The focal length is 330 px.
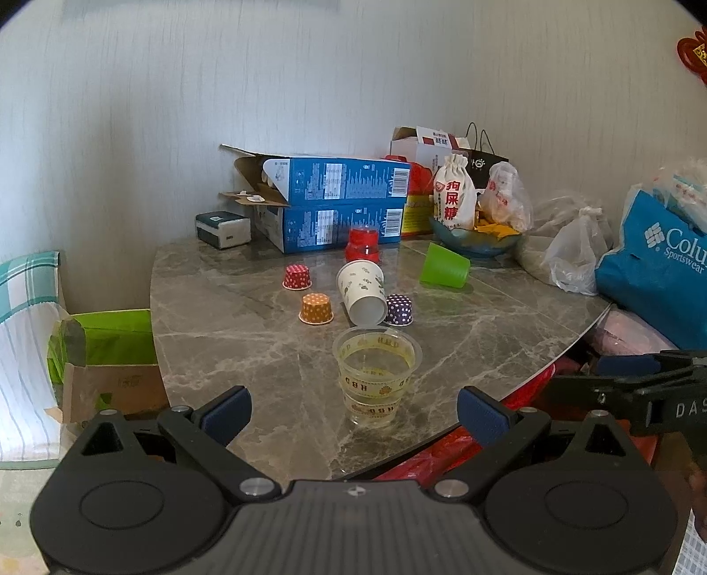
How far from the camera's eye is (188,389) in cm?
31.2

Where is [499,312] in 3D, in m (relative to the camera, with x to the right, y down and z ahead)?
(0.242, -0.002, 0.512)

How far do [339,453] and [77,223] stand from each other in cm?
81.0

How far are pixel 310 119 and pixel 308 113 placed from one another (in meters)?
0.019

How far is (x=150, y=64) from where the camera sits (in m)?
0.499

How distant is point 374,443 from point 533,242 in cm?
65.9

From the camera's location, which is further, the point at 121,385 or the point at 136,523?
the point at 121,385

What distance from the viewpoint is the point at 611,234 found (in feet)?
2.183

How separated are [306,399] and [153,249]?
671 millimetres

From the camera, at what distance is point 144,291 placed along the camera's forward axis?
0.756 m

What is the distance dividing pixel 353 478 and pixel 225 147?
0.800 m

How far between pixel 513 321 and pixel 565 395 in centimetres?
37.2

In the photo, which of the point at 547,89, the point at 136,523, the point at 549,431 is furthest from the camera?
the point at 547,89

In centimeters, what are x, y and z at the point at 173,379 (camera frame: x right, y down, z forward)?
(-19.9, 7.3, 32.1)

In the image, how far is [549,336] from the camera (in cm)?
45.5

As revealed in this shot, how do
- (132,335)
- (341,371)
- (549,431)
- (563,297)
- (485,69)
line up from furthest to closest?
1. (485,69)
2. (563,297)
3. (132,335)
4. (341,371)
5. (549,431)

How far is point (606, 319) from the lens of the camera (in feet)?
1.903

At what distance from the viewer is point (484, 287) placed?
0.600 meters

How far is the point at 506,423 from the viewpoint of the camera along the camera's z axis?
9.5 cm

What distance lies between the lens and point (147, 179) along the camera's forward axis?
0.643m

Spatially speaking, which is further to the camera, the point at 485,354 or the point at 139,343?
the point at 139,343

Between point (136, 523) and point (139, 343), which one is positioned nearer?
point (136, 523)

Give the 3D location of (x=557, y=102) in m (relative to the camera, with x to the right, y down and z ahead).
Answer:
(0.681, -0.703, 0.769)
